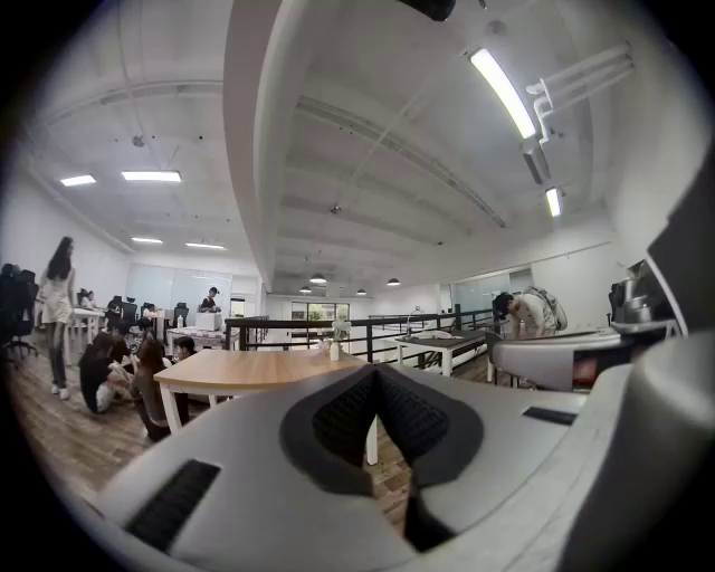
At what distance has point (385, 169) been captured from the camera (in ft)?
8.693

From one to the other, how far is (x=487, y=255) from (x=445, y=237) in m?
1.559

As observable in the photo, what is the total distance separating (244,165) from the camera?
964 millimetres

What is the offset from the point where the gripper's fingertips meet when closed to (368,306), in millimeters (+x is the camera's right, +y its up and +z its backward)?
(66, -902, -6476)

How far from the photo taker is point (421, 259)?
654.7cm

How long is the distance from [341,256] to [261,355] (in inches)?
221.62

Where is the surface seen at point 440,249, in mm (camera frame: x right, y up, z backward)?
(2799, 1237, -5991)

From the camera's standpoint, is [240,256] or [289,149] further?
[240,256]

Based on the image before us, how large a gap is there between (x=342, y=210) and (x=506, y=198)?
12.914 ft

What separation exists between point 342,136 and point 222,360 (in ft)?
9.585

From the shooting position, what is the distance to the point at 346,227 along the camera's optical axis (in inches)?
187.14

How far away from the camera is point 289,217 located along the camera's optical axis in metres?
4.041

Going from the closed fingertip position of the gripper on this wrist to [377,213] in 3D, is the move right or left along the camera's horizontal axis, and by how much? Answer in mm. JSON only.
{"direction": "right", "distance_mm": 269}

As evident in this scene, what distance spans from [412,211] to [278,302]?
17.237ft

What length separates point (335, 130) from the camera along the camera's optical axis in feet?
6.090

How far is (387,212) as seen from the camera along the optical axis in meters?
4.107

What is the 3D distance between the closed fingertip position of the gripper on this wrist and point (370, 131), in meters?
2.590

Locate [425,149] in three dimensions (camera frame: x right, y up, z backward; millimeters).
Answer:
(863, 1965, -2025)

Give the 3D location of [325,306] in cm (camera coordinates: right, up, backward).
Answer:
(-155.3, -92.8, -630.8)

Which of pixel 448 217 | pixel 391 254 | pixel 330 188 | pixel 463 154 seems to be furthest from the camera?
pixel 391 254

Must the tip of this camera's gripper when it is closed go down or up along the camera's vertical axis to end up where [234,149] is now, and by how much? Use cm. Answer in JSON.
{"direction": "up", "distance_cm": 97.0}

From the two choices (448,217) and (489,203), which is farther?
(448,217)

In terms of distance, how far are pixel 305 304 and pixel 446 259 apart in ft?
17.619

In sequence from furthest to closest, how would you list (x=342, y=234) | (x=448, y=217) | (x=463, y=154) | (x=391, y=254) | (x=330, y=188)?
(x=391, y=254) > (x=342, y=234) > (x=448, y=217) > (x=330, y=188) > (x=463, y=154)

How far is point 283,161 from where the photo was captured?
209.8 cm

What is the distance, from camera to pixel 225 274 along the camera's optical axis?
178.94 inches

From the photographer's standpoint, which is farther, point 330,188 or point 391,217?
point 391,217
